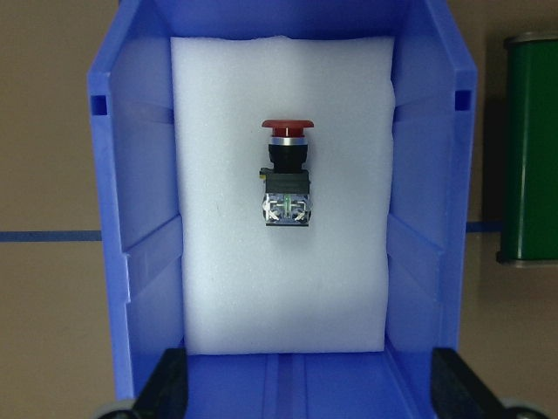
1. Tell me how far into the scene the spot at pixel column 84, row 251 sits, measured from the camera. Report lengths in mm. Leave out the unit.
369
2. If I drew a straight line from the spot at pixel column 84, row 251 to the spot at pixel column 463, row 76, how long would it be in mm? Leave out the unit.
335
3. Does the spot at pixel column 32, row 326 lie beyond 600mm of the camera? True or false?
False
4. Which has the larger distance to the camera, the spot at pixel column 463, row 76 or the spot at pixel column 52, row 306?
spot at pixel column 52, row 306
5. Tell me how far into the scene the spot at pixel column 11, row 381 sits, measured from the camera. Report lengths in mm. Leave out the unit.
392
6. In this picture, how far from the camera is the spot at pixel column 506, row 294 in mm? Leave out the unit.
371
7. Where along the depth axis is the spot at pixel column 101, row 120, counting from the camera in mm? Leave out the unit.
216
